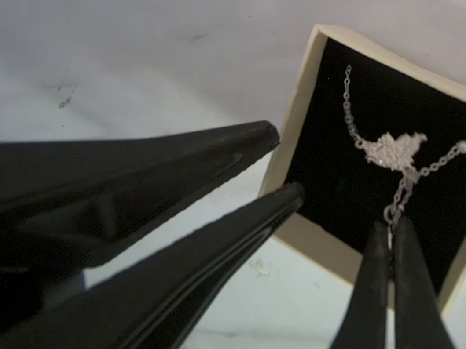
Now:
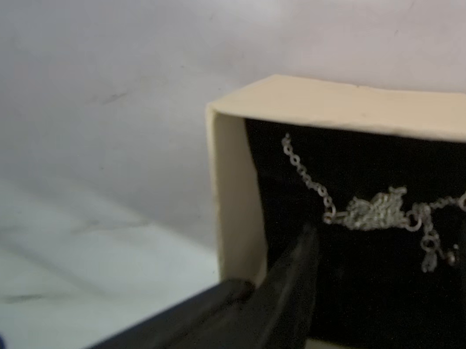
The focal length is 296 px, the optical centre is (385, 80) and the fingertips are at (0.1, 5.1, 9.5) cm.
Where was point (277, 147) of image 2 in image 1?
[339, 72]
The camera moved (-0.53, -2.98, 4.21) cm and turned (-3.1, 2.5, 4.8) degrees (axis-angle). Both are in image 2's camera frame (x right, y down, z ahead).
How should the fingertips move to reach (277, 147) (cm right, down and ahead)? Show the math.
In image 1: (339, 72)
Lens distortion: small
Without the rotation = (339, 72) rotated by (3.1, -2.5, -4.8) degrees = (324, 60)
Disparity in y = 60 - 147 = -87 px
Pixels from centre = 60 - 80 = -20 px
Depth = (focal length × move down - pixels from centre × move ahead) / disparity = (296 × (-2.98) - (-20) × 4.21) / (-87) = (-882.08 - (-84.2)) / (-87) = -797.88 / (-87) = 9.2 cm
Right of the camera = (x - centre x) × depth / focal length = (277 - 385) × 9.2 / 296 = -3.4 cm
Down from the camera = (y - centre y) × depth / focal length = (147 - 80) × 9.2 / 296 = 2.1 cm
Offset = (right, down, depth) - fingertips = (-3.4, 2.1, 9.2) - (0.1, 5.1, 9.5) = (-3.5, -3.0, -0.3) cm
Between the fingers? no
